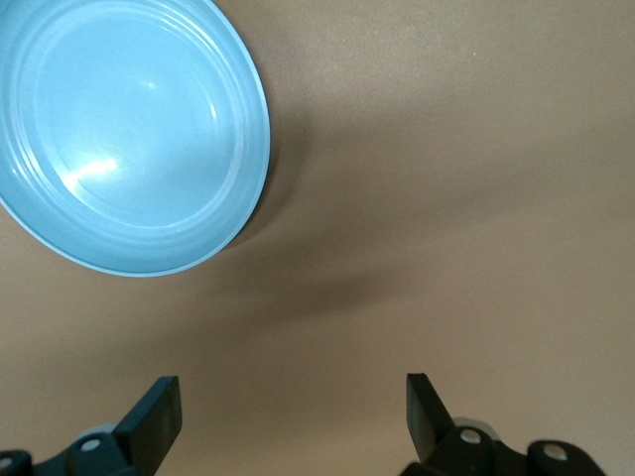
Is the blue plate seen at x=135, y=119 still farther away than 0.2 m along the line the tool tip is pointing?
nope
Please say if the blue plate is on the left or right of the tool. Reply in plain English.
Horizontally, the blue plate is offset from the gripper to the left.
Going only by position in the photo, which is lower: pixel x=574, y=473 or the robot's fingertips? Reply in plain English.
Pixel x=574, y=473 is lower in the photo.
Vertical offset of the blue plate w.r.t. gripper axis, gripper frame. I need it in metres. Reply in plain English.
To bring the jaws onto the blue plate vertically in the wrist view, the gripper should travel 0.128 m up.
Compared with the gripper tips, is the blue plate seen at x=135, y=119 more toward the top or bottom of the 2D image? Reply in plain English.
The blue plate seen at x=135, y=119 is closer to the top edge than the gripper tips.
